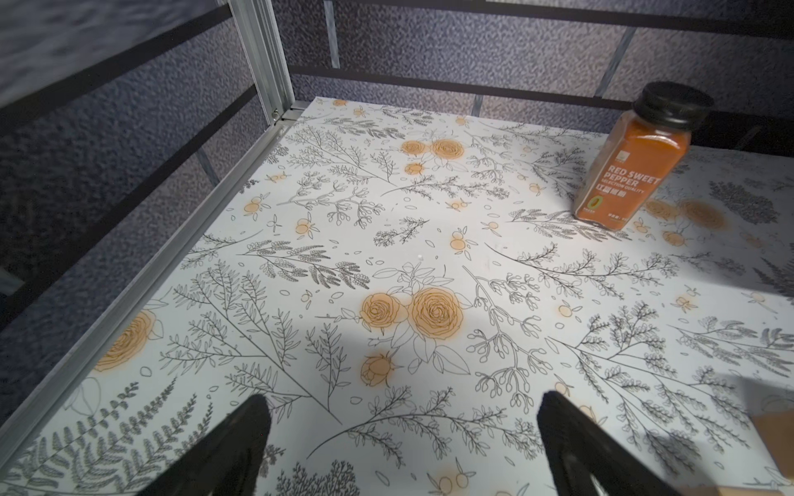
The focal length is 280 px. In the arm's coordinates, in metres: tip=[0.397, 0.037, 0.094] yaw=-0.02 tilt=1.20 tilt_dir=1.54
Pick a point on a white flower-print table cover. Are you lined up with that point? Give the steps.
White flower-print table cover: at (398, 290)
Where the gripper would land if lowered vertically: (397, 445)
Offset right in the picture ≈ 0.000 m
Offset up in the picture ≈ 0.094 m
Picture right, in the arm's axes = (cos(yaw), sin(yaw)) = (cos(-0.02), sin(-0.02)) = (1.000, -0.020)
Picture up, in the arm's axes = (-sin(yaw), cos(yaw)) = (0.020, 1.000)
Move = offset right · picture right + offset up · picture up = 0.000 · (1.000, -0.020) + 0.094 · (0.020, 1.000) = (0.002, 0.094) m
Target = tip + move = (0.397, 0.037) + (0.002, 0.094) = (0.399, 0.131) m
Length of the move = √(0.002² + 0.094²) = 0.094 m
Lined up (within 0.02 m)? 0.094 ≥ 0.02, so no
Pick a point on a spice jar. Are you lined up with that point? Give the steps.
Spice jar: at (646, 145)
Where the gripper would land if lowered vertically: (397, 445)
Offset right in the picture ≈ 0.179 m
Offset up in the picture ≈ 0.160 m
Picture right, in the arm's axes = (cos(yaw), sin(yaw)) = (cos(-0.02), sin(-0.02)) = (1.000, -0.020)
Picture up, in the arm's axes = (-sin(yaw), cos(yaw)) = (0.020, 1.000)
Move = offset right · picture right + offset up · picture up = 0.179 · (1.000, -0.020) + 0.160 · (0.020, 1.000) = (0.182, 0.156) m
Target = tip + move = (0.397, 0.037) + (0.182, 0.156) = (0.579, 0.193) m
Length of the move = √(0.182² + 0.156²) = 0.240 m
Lined up (within 0.02 m)? 0.240 ≥ 0.02, so no
